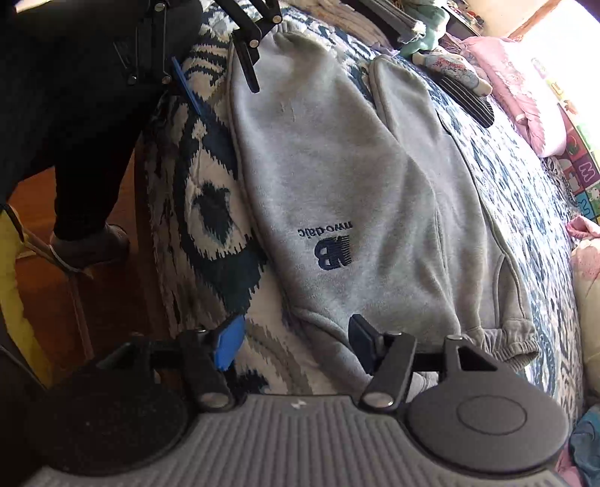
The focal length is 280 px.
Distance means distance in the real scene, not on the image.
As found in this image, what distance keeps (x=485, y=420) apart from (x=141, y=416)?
0.244ft

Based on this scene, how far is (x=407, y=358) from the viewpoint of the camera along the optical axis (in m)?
0.075

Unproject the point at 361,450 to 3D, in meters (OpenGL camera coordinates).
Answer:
(0.012, -0.037, -0.042)

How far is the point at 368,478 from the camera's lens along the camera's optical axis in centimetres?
3.5

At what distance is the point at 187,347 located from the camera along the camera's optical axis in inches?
3.21

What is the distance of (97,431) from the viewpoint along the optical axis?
3.8 cm

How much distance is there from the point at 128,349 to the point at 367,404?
0.074 m

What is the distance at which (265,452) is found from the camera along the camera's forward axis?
4.2cm

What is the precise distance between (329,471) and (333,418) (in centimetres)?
1.5

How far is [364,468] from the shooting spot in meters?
0.038

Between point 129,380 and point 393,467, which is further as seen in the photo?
point 129,380

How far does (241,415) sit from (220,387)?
12 mm

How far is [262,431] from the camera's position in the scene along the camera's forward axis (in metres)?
0.047

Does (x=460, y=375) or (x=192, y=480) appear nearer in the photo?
(x=192, y=480)

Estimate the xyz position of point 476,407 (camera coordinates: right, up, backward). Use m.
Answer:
(0.041, -0.035, -0.047)

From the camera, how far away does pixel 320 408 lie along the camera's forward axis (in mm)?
55

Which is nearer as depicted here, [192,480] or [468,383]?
[192,480]

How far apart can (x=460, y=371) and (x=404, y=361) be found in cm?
1.7

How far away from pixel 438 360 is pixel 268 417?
0.059m

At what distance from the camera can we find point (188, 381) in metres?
0.063

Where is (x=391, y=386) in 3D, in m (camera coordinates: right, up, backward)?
(0.024, -0.033, -0.062)
